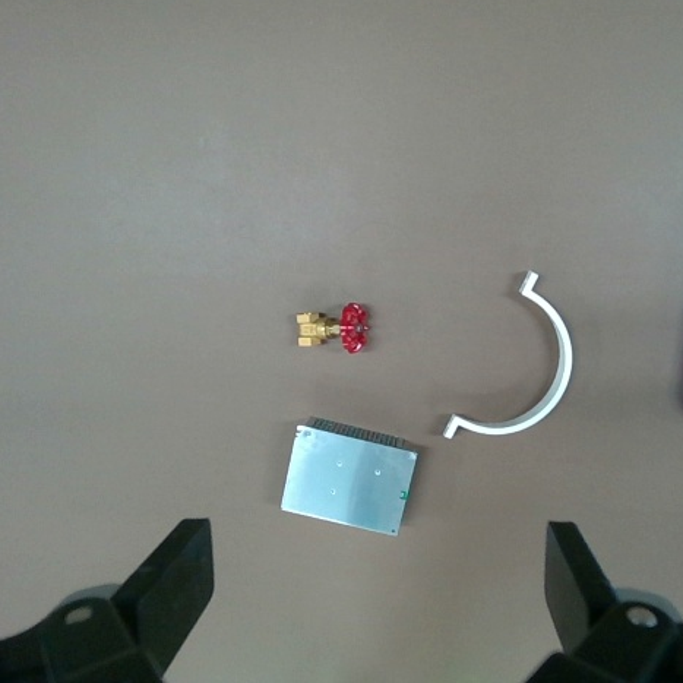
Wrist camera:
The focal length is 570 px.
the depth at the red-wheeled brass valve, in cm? 59.5 centimetres
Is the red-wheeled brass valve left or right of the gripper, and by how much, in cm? left: 9.0 centimetres
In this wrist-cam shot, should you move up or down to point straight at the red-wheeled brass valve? up
